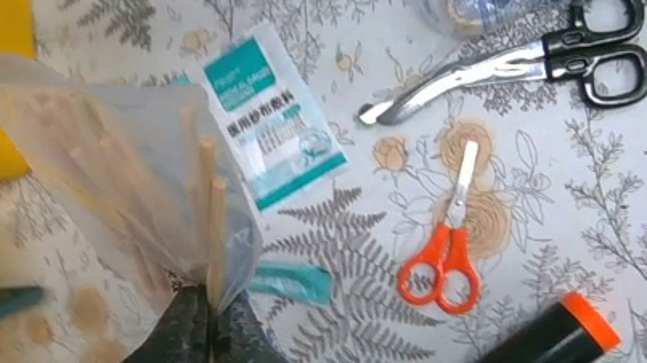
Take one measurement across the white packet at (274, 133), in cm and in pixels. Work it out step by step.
True span ≈ 9.2 cm
Endpoints: (222, 54), (308, 184)
Apparent span = √((308 − 222)² + (184 − 54)²) = 156 px
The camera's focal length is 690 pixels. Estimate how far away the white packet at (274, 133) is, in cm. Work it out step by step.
Distance = focal length × true span / apparent span = 690 × 9.2 / 156 = 40.7 cm
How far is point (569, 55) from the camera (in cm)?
35.1
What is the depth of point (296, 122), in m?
0.396
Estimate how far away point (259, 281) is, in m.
0.405
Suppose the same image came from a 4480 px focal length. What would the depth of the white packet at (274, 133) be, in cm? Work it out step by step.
Distance = focal length × true span / apparent span = 4480 × 9.2 / 156 = 264.2 cm
